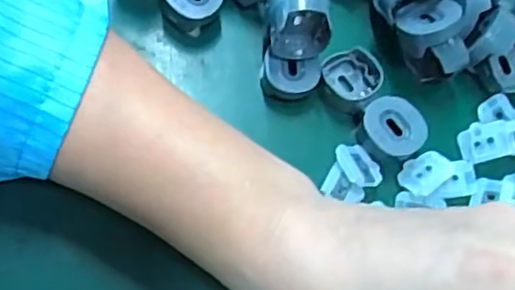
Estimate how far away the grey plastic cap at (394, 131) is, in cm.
26.4
